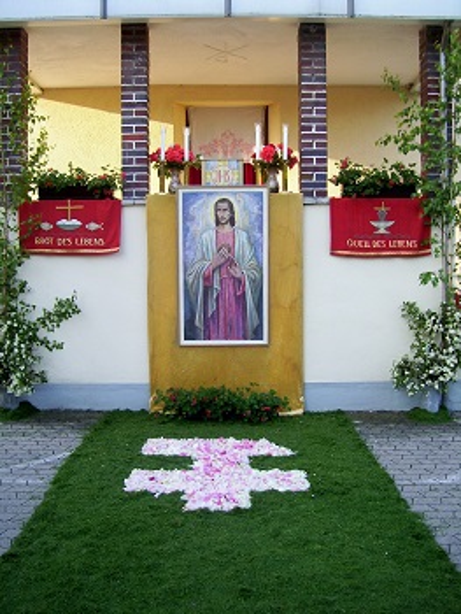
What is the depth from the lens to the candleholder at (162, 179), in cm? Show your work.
Edges: (161, 165), (162, 193)
Actual span across the view ~ 27.6 cm
Apparent span = sqrt((162 - 161)**2 + (193 - 165)**2) = 28 px
Focal length ~ 640 px
Depth = focal length * actual span / apparent span = 640 * 27.6 / 28 = 630.9 cm
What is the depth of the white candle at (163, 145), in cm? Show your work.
Edges: (163, 125), (162, 161)
Actual span across the view ~ 35.9 cm
Apparent span = sqrt((163 - 162)**2 + (161 - 125)**2) = 36 px
Depth = focal length * actual span / apparent span = 640 * 35.9 / 36 = 638.2 cm
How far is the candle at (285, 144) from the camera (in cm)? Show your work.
Edges: (285, 123), (285, 160)
Actual span across the view ~ 36.3 cm
Apparent span = 160 - 123 = 37 px
Depth = focal length * actual span / apparent span = 640 * 36.3 / 37 = 627.9 cm
